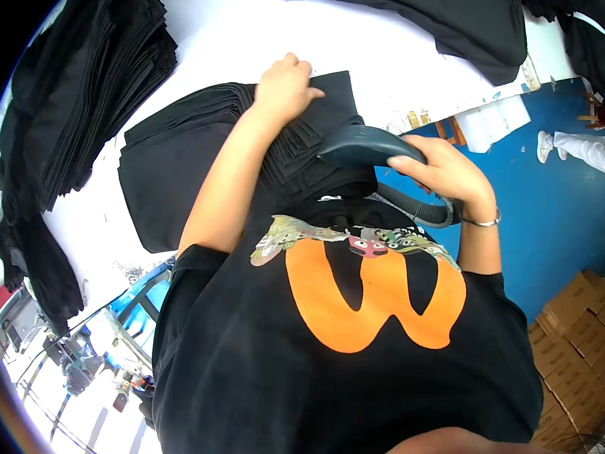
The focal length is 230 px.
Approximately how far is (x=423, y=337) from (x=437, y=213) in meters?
0.315

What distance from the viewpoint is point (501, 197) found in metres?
1.170

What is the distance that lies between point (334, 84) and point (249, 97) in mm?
146

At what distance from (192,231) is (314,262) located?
18.4cm

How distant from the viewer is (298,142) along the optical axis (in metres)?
0.328

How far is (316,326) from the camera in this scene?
150 mm

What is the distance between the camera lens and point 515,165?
1113mm

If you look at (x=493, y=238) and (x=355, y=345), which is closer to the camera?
(x=355, y=345)

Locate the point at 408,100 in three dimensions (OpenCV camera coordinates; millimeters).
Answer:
(188, -236, 351)

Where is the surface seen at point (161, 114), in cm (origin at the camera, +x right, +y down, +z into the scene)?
(-29.6, -22.4, 36.9)

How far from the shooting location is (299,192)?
0.355 meters

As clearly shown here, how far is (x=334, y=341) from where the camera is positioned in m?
0.146

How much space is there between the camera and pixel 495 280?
0.245 metres

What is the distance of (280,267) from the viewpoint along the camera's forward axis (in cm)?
17.6

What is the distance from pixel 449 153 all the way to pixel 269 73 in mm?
289

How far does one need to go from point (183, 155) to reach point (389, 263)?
386 millimetres

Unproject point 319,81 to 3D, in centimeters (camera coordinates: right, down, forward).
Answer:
(2.1, -25.1, 34.4)

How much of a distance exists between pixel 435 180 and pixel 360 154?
0.101m

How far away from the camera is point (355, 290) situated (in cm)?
15.7
